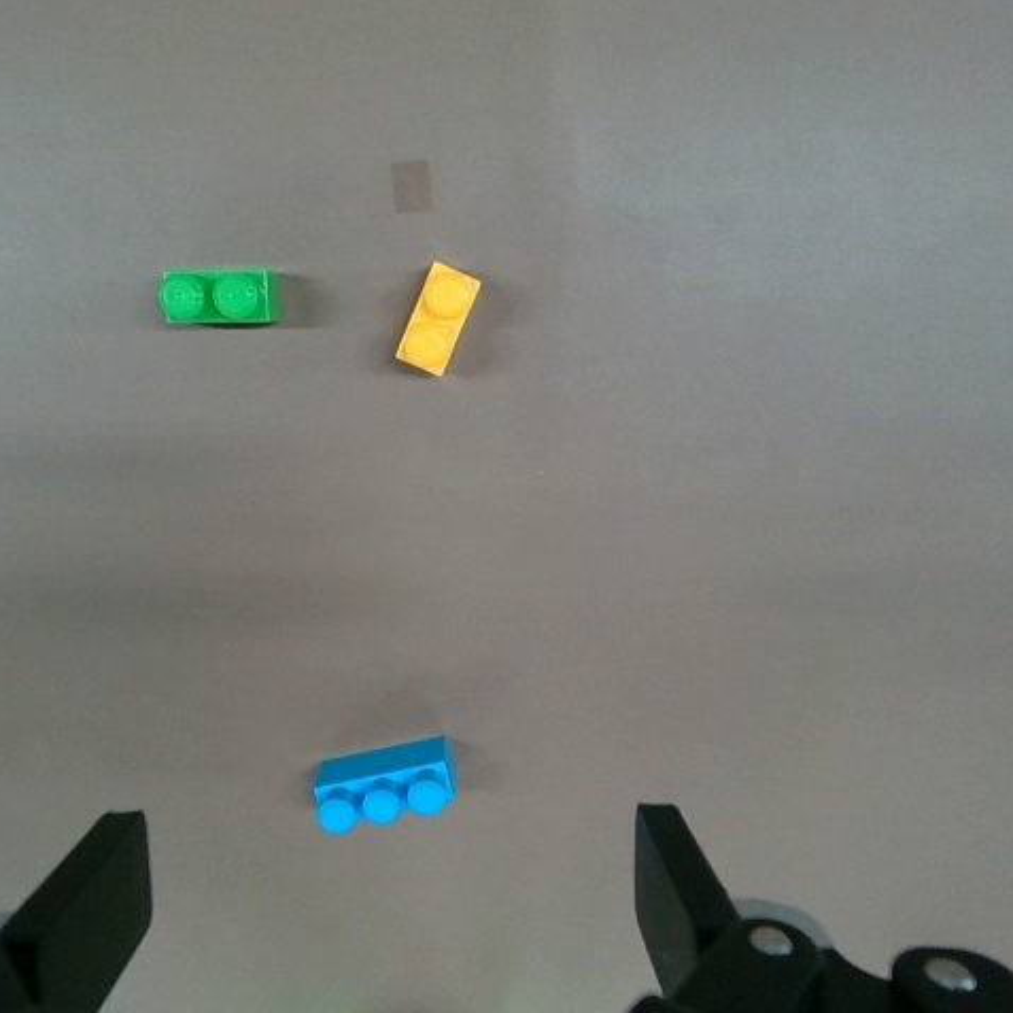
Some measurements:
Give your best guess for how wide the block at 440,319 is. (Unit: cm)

3.3 cm

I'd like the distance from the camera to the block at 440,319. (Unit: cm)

49.3 cm

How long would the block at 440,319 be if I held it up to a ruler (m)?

0.062 m

